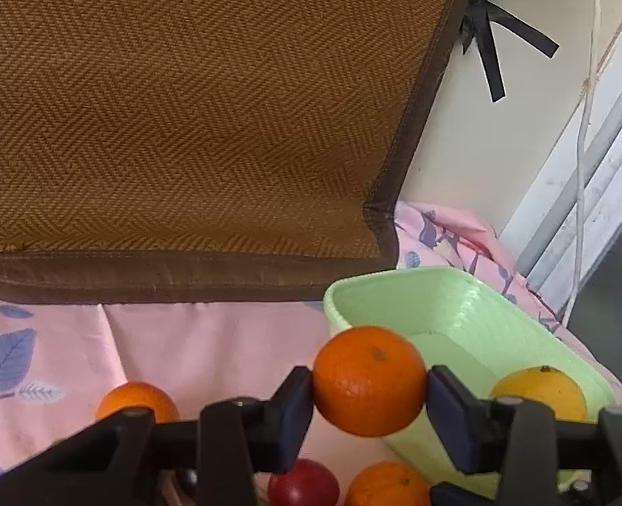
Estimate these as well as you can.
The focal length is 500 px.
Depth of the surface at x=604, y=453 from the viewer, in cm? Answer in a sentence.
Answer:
The camera is 7.6 centimetres from the surface at x=604, y=453.
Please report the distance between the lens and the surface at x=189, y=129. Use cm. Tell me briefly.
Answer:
About 33.4 centimetres.
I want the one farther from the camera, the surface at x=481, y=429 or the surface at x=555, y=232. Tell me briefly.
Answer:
Looks like the surface at x=555, y=232.
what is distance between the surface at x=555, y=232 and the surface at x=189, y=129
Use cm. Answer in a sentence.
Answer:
The distance is about 47.8 centimetres.
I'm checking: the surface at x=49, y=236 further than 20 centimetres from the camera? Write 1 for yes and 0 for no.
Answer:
1
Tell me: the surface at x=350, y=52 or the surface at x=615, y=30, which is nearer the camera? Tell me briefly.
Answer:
Closer: the surface at x=350, y=52
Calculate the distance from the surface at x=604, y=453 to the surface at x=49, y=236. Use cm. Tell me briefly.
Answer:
~31.6 centimetres
